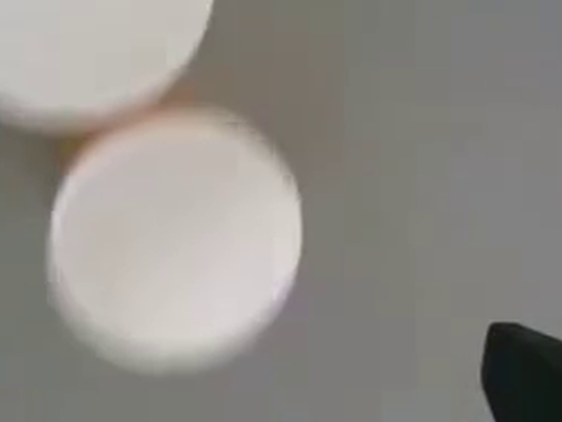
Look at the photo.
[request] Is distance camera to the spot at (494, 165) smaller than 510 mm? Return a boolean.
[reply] true
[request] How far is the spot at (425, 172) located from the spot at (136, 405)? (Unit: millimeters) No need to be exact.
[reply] That's roughly 126 mm.
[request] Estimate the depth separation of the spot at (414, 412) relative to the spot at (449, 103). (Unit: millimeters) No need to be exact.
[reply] Around 45 mm, I think.
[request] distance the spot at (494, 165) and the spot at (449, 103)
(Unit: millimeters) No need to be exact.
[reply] Somewhere around 29 mm.
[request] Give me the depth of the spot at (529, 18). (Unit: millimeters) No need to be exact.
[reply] Its depth is about 238 mm.
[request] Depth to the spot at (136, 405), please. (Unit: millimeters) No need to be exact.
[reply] 246 mm.
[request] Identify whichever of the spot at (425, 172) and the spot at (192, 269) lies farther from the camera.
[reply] My answer is the spot at (425, 172).
